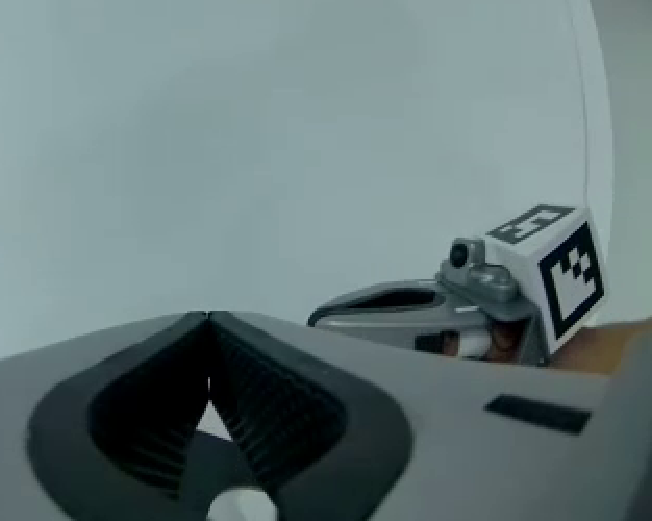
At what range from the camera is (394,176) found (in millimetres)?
596

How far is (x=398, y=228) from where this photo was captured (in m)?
0.609

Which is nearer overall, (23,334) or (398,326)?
(398,326)

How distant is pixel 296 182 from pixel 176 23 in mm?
448

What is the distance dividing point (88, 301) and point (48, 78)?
0.560 m

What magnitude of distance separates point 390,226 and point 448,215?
0.116 metres

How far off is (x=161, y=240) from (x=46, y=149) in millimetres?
369

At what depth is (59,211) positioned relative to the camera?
0.513m

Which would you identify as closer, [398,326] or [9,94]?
[398,326]

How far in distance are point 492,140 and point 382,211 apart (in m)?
0.274

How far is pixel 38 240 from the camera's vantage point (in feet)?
1.686

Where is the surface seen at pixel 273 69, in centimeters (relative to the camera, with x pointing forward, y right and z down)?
(53.9, -8.2, -36.8)

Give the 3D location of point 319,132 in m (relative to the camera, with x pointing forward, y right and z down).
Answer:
(0.567, -0.002, -0.234)

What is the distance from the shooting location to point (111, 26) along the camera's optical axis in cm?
46.7

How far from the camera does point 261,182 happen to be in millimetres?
564

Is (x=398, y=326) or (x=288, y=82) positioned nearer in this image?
(x=398, y=326)

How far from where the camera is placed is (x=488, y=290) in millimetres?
222

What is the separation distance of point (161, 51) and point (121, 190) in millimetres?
324

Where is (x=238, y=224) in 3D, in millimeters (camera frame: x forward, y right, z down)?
(568, -157, -63)

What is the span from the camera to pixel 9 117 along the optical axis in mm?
454

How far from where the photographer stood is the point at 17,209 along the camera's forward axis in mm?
494
